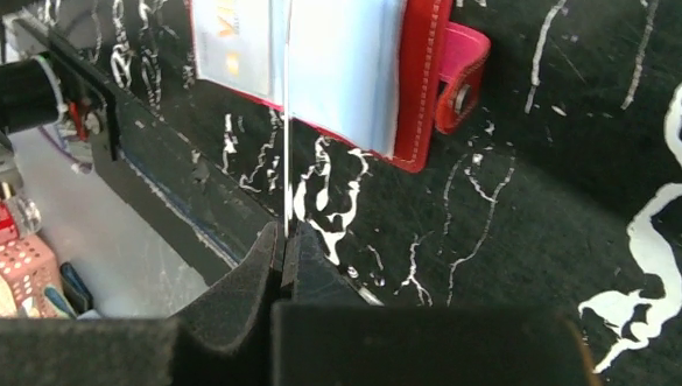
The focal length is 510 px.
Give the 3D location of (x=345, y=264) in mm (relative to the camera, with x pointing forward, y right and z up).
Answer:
(274, 2, -38)

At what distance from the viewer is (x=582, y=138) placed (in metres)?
0.166

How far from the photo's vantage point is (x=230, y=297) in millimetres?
88

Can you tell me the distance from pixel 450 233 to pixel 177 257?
28.6 cm

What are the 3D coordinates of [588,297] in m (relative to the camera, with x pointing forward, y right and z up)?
(0.186, 0.088, -0.037)

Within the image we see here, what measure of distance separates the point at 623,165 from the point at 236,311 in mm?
134

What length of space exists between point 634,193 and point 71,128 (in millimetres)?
474

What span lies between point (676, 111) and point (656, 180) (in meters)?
0.022

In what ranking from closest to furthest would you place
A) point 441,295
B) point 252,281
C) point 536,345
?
point 536,345 → point 252,281 → point 441,295

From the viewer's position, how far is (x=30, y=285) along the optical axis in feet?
2.448

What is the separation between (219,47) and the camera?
0.851 ft

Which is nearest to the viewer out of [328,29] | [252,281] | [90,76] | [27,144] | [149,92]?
[252,281]

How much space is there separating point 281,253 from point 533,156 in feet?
0.349

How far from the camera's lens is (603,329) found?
0.187 meters

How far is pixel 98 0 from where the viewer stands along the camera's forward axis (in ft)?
1.166

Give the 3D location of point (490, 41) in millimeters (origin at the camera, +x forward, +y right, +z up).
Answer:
(169, 50, 51)

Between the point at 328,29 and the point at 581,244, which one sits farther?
the point at 328,29

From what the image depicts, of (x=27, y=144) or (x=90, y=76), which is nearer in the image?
(x=90, y=76)

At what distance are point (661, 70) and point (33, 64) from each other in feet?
1.563

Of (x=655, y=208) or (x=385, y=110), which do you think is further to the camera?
(x=385, y=110)

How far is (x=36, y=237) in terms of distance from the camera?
2.542ft

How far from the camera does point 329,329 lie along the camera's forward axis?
0.033 m

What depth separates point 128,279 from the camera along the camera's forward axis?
556mm
